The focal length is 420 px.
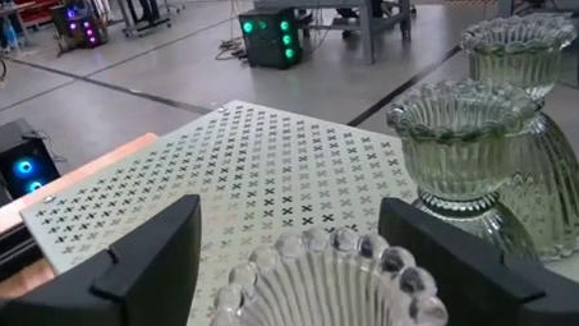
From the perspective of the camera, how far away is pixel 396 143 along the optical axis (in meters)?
0.28

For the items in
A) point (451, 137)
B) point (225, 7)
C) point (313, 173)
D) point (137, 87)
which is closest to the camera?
point (451, 137)

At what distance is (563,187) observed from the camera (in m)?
0.18

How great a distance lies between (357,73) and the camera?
3.21 metres

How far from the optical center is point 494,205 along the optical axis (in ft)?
0.46

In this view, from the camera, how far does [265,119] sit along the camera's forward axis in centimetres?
35.9

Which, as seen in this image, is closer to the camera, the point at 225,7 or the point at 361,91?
the point at 361,91

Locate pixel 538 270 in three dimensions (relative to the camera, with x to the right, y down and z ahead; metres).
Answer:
(0.041, 0.017, 0.072)

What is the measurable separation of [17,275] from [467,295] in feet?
1.71

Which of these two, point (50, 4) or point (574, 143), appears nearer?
point (574, 143)

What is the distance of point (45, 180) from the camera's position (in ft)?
6.47

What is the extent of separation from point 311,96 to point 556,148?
112.95 inches

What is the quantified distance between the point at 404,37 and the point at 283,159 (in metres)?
3.70

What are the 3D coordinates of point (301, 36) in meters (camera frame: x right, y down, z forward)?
(0.100, -1.177, 3.830)

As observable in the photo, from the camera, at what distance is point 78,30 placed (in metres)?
5.80

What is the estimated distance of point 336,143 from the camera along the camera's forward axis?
0.30m

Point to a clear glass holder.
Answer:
(325, 299)

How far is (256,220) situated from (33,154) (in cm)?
206.9
